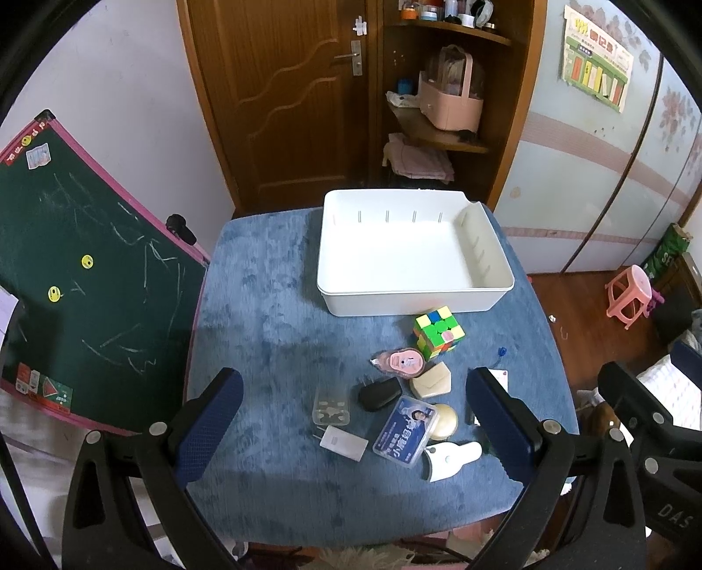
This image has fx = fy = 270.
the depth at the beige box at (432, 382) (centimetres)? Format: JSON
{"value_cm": 35.5}
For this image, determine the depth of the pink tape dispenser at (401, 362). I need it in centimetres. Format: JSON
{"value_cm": 38.1}
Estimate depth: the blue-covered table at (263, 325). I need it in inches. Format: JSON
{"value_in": 17.3}
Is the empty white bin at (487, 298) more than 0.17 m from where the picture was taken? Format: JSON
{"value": true}
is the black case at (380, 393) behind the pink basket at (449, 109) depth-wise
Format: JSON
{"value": false}
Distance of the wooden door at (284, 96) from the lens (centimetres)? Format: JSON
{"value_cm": 101.2}
